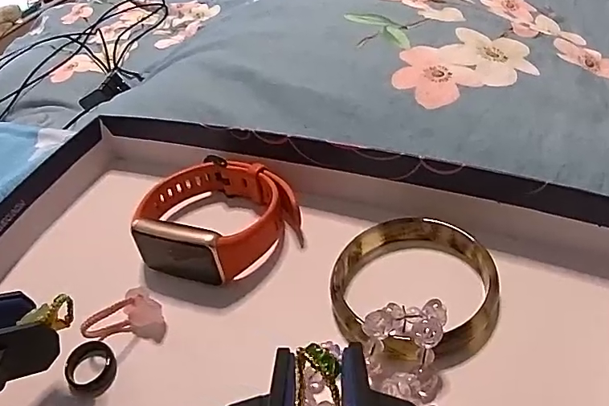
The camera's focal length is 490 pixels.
1. In a Ken Burns effect going from the pink flower @ (430,75) to the orange watch, does the view drift left or right?
Left.
2. If the pink flower @ (430,75) and the orange watch exchange spots in this image, where does the orange watch sit relative to the pink flower @ (430,75), right or left?
Right.
3. If pixel size alone were used to judge real size, would that method overestimate or underestimate the pink flower @ (430,75) relative to the orange watch?
Underestimate.
4. A shout from the camera bounces off each object. Which of the orange watch or the pink flower @ (430,75) sends its echo back slower?
The pink flower.
5. Plotting raw top-origin pixel (x, y) centers on a standard y-up chart, which point sits nearer the chart's bottom, the pink flower @ (430,75) or the orange watch?
The pink flower.
6. Working up from the photo's lower edge, would the orange watch be met later than the pink flower @ (430,75)?
No.
